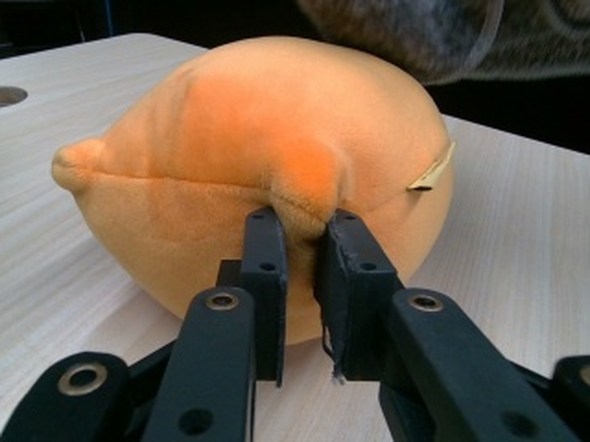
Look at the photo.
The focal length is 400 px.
Q1. Roughly how far is point column 456, row 221 from point column 284, row 234 in the actual scene? Use cm.
A1. 18.6 centimetres.

Q2. How much distance lies between point column 568, row 295 and point column 378, row 310, point to point? Use cm.
A2. 18.3 centimetres.

Q3. What's the range from the camera to point column 284, row 234? Use cm.
A3. 9.7 centimetres.

Q4. the depth at point column 568, row 295? Use cm.
A4. 21.2 centimetres.

Q5. Depth of point column 284, row 387 from the viewer? Use cm.
A5. 14.8 centimetres.

Q6. Estimate the distance that separates point column 284, row 387 and point column 389, row 162. Use cm.
A6. 8.9 centimetres.

Q7. Tell me how far into the scene point column 264, row 262 sits, measured from the camera. Use cm.
A7. 7.8 centimetres.

